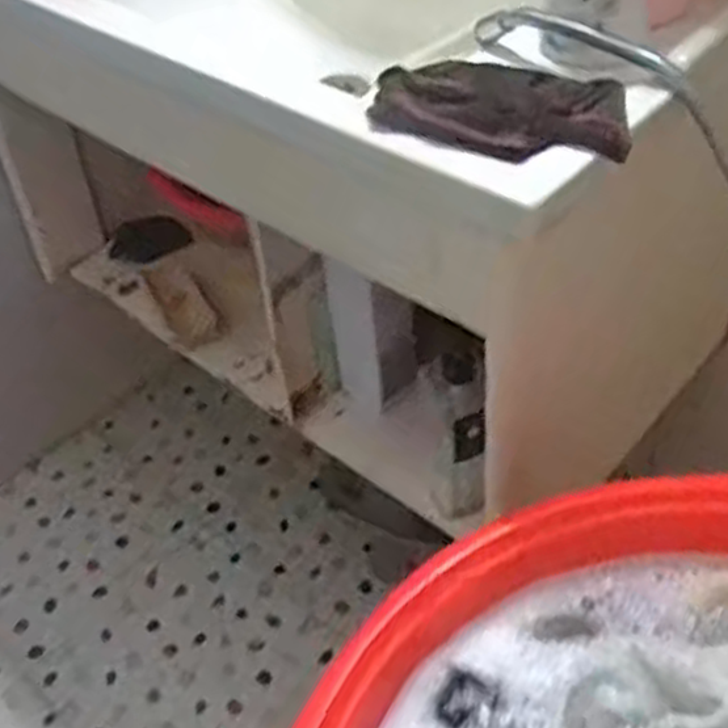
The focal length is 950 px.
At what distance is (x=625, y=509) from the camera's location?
661 mm

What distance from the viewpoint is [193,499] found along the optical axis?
1437 millimetres

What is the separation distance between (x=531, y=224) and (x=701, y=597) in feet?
0.897

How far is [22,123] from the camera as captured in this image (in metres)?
1.172

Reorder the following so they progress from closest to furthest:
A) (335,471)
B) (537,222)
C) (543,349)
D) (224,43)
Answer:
(537,222) → (543,349) → (224,43) → (335,471)

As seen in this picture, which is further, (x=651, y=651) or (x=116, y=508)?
(x=116, y=508)

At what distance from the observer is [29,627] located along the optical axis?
129.7 cm

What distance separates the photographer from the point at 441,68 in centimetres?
70.2

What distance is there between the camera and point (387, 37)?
996 mm

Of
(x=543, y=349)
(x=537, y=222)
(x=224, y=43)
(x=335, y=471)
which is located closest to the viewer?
(x=537, y=222)

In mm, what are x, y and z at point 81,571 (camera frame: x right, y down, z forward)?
(-395, 286, 1361)

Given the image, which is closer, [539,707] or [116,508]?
[539,707]

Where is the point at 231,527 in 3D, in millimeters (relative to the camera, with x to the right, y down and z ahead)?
(-191, 233, 1397)

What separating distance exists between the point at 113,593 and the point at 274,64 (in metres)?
0.757

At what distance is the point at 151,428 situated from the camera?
5.036ft

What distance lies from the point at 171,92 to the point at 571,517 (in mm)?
647

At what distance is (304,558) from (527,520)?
0.749 meters

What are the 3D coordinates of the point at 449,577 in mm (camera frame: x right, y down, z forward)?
(54, 134, 622)

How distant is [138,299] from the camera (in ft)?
4.132

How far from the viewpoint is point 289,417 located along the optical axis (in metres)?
1.082

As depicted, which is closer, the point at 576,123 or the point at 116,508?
the point at 576,123

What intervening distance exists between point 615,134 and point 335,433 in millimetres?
564

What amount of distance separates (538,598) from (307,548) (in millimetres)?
745
